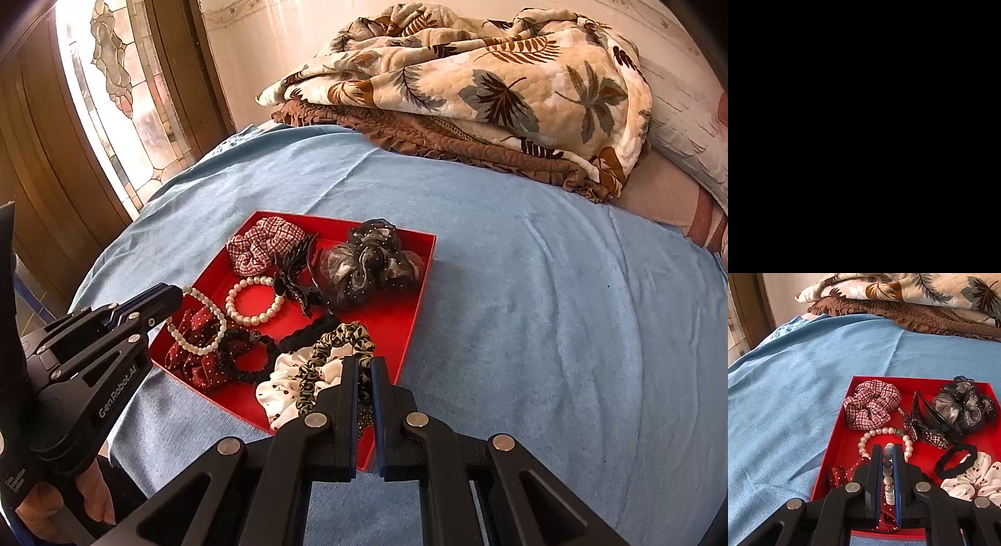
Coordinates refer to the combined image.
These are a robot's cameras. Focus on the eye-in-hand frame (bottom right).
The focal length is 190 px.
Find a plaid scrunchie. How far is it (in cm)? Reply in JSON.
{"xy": [872, 404], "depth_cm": 25.8}
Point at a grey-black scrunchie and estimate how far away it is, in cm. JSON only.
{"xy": [967, 404], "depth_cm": 24.2}
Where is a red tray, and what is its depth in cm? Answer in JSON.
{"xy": [997, 439], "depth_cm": 24.3}
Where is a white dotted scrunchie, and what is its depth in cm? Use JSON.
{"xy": [985, 482], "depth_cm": 17.4}
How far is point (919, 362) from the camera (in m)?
0.412
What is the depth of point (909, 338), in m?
0.505
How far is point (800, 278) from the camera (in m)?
0.807
